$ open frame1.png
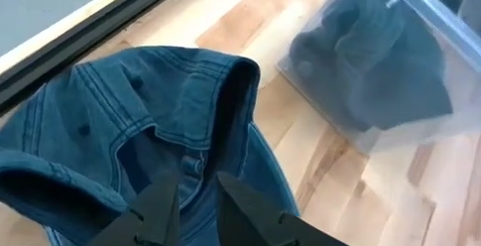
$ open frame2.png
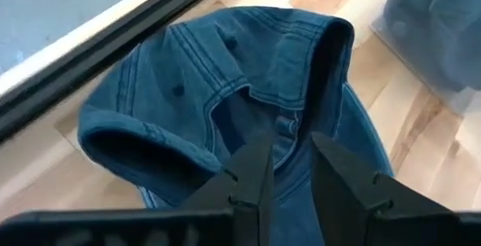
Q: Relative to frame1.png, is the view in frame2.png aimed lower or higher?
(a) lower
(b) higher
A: a
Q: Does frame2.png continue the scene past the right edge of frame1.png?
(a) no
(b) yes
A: a
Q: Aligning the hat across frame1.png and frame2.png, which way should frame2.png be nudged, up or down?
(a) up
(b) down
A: b
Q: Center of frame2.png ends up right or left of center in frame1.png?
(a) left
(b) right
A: a
